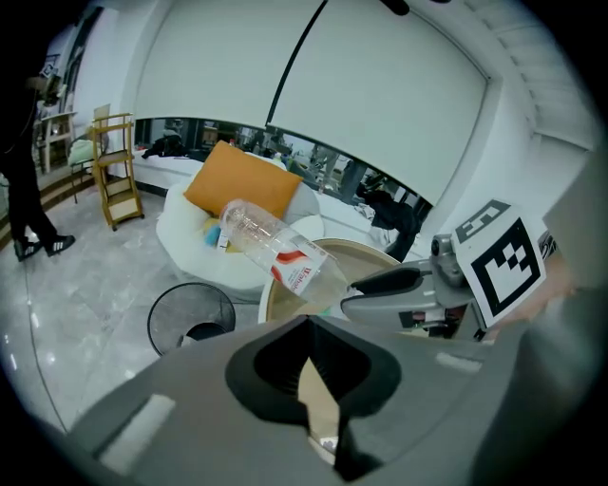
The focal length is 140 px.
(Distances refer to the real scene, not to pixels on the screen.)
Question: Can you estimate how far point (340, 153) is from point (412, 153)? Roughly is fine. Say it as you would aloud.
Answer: sixty-four centimetres

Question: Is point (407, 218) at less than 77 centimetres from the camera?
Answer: no

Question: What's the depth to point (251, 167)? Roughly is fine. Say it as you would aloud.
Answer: sixty-five centimetres

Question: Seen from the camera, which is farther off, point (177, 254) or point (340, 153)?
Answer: point (340, 153)

